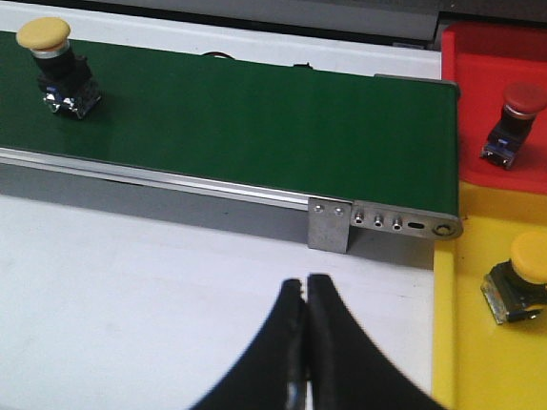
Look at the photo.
| Aim at the yellow tray at (538,372) image vertical direction | Down |
| the red button at (528,98) lateral side | Right |
| the yellow tray at (538,372) L-R distance from jaws | Right 16 cm |
| tool tip to the yellow button at (538,256) along axis | 17 cm |
